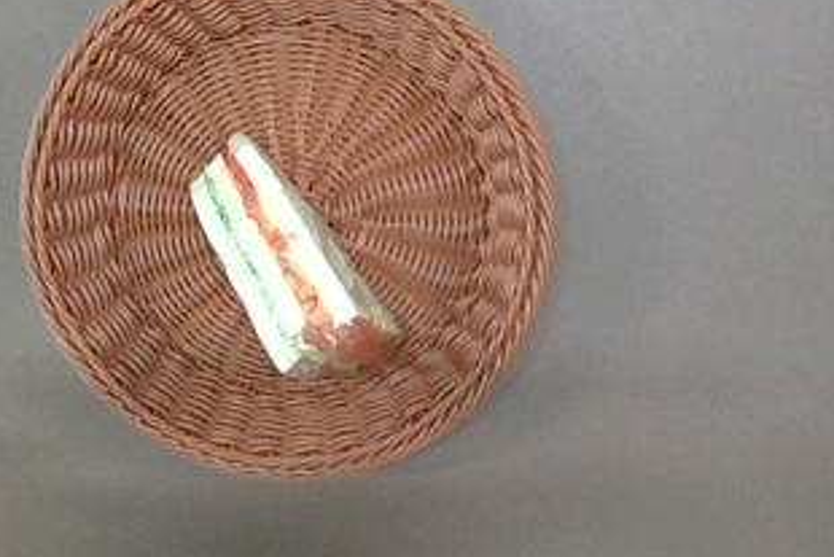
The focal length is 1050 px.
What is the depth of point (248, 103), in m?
0.602
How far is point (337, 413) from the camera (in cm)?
62.2
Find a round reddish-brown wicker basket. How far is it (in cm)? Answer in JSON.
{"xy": [133, 65], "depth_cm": 57.5}
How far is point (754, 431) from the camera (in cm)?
65.6
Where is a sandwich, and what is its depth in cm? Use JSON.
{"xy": [294, 262], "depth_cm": 53.2}
